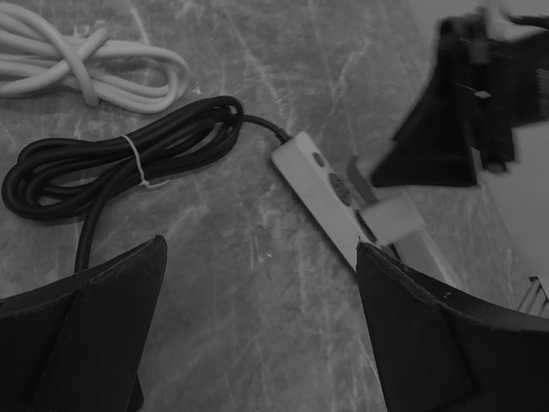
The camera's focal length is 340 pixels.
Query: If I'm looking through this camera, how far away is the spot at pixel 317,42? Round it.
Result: 17 inches
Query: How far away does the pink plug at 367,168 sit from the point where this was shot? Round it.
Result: 11 inches
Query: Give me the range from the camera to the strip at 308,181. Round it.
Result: 12 inches
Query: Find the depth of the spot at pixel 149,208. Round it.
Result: 9 inches
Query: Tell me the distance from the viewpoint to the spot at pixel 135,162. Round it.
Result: 8 inches
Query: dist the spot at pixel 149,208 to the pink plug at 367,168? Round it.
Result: 7 inches
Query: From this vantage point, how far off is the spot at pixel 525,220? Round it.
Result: 26 inches
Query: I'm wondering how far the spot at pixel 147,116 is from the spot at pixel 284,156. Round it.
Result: 5 inches
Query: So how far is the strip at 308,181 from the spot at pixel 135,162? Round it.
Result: 6 inches
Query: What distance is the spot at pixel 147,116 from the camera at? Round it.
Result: 10 inches
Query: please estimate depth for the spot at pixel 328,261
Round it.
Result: 13 inches
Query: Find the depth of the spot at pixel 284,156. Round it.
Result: 12 inches
